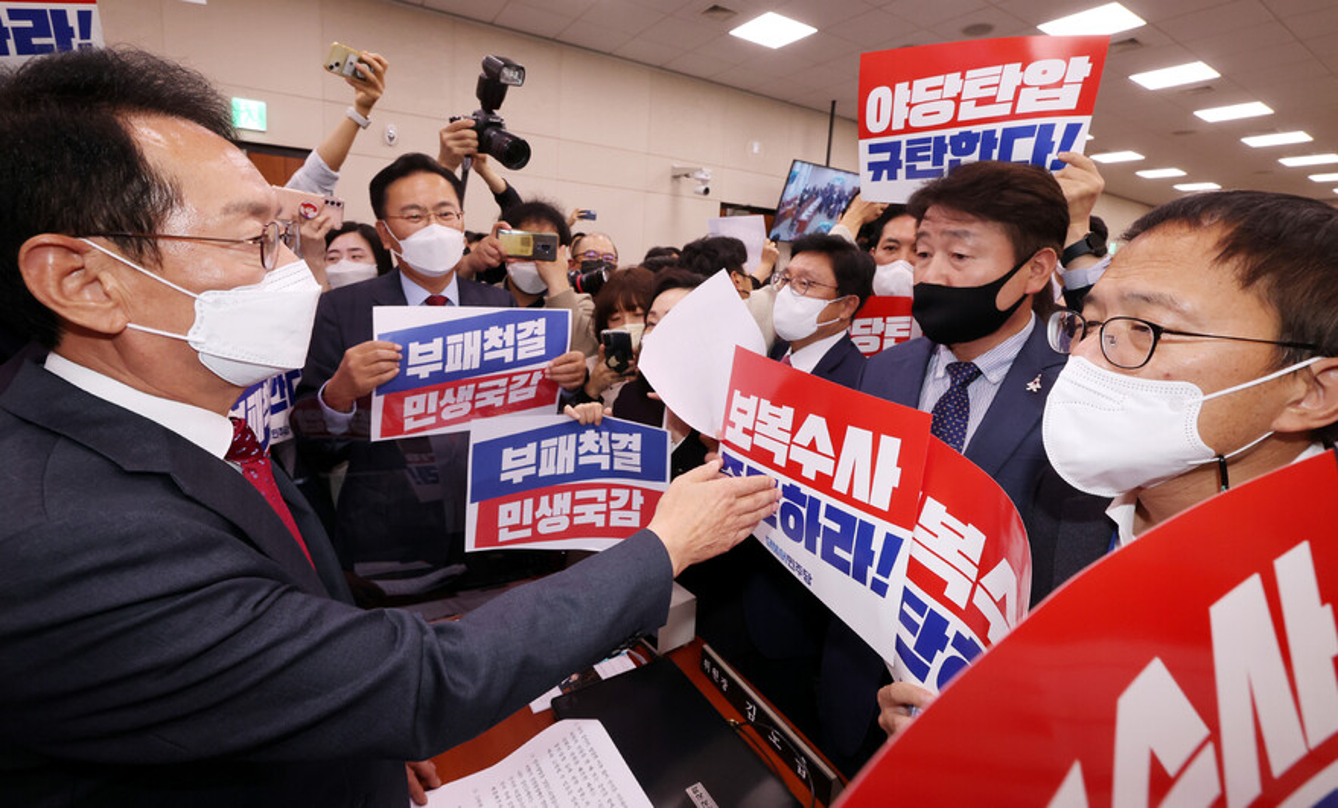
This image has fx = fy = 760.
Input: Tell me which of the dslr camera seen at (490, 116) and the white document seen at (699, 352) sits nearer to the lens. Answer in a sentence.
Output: Between the dslr camera seen at (490, 116) and the white document seen at (699, 352), the lens is nearest to the white document.
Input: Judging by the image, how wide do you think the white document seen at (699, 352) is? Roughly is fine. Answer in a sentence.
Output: In reality, the white document seen at (699, 352) is 213 mm wide.
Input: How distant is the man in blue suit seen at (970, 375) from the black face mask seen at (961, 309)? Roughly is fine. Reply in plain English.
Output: Straight-line distance, the black face mask seen at (961, 309) to the man in blue suit seen at (970, 375): 103 mm.
